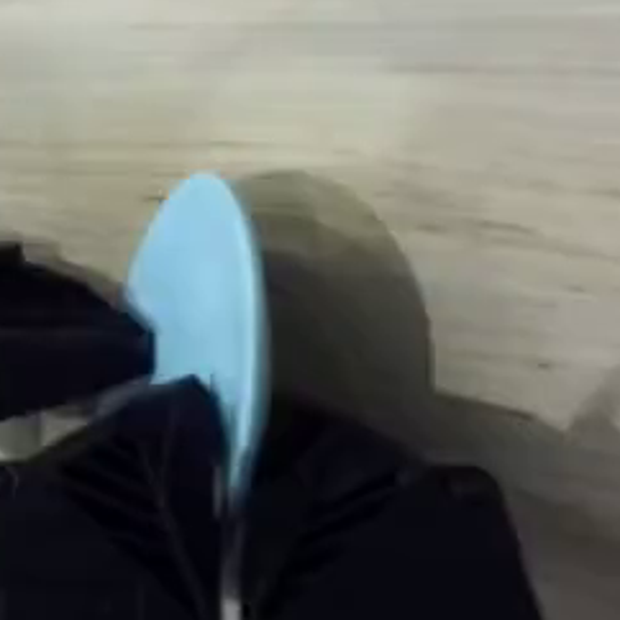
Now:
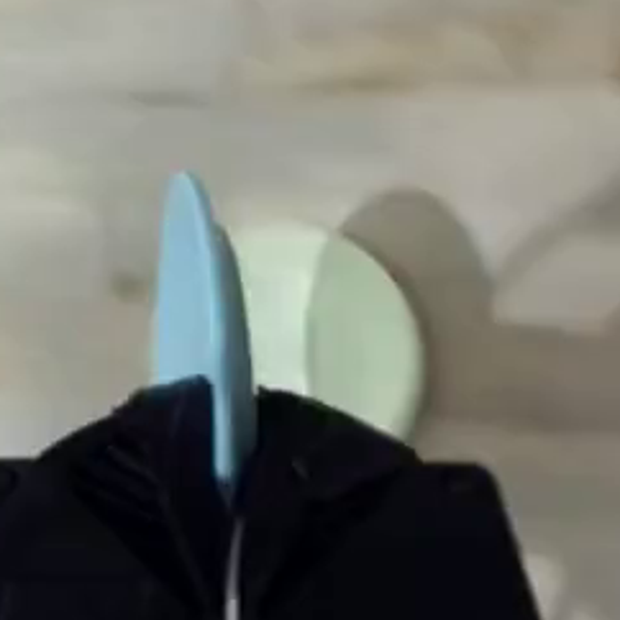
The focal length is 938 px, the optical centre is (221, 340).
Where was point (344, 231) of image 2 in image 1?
out of view
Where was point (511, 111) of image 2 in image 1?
out of view
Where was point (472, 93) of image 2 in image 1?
out of view
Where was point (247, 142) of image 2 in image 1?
out of view
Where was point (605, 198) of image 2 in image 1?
out of view
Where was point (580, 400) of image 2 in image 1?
out of view
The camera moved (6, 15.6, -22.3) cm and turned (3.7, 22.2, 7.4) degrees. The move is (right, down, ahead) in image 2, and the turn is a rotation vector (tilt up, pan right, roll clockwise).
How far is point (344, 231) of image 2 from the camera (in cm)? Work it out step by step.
In image 1: out of view, so can't triangulate
Estimated depth: about 38.7 cm
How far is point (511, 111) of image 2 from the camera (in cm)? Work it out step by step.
In image 1: out of view, so can't triangulate
Estimated depth: about 36.4 cm
